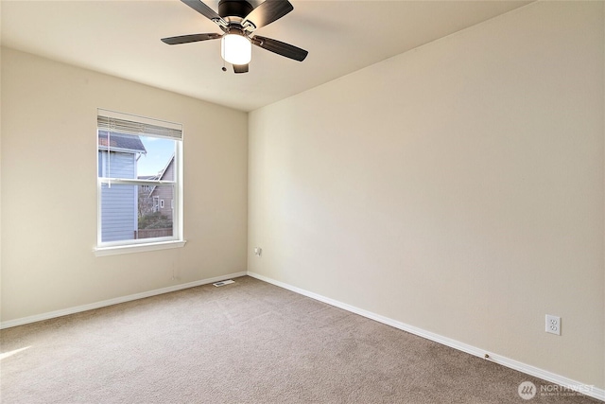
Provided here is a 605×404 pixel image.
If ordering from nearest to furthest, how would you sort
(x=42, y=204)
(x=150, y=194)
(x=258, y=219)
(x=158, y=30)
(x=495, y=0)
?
1. (x=495, y=0)
2. (x=158, y=30)
3. (x=42, y=204)
4. (x=150, y=194)
5. (x=258, y=219)

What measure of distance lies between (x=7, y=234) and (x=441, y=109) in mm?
4014

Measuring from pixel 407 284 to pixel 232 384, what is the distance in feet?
5.47

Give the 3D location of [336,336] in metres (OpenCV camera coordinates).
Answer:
(0.29, 1.18, 2.50)

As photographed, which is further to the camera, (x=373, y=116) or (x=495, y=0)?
(x=373, y=116)

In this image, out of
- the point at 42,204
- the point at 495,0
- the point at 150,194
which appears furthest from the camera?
the point at 150,194

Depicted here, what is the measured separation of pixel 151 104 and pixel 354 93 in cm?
243

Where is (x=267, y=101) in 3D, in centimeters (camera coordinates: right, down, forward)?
(-48, -138, 393)

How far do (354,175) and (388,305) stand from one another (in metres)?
1.34

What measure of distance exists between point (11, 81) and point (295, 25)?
2.63 m

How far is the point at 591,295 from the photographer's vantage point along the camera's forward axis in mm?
1752

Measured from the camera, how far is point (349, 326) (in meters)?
2.69

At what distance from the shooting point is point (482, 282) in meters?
2.18

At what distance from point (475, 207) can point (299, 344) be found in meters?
1.78

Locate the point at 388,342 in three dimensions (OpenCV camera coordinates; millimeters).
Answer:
(723, 1182, 2404)

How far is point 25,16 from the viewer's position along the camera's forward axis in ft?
6.97

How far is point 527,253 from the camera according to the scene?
1.98 m

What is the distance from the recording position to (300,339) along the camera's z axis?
2445 mm

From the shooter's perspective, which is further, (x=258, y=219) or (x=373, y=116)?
(x=258, y=219)

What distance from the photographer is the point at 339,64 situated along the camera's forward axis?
9.31 ft

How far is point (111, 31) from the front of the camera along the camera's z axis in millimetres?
2295

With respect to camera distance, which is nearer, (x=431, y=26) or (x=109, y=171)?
(x=431, y=26)

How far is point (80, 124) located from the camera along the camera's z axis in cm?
297
